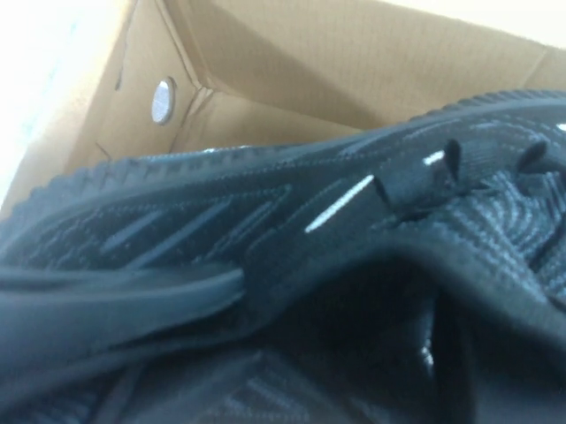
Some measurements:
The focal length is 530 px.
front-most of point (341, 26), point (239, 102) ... point (341, 26)
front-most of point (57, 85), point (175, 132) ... point (57, 85)
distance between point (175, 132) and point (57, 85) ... 0.119 meters
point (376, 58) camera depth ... 0.259 meters
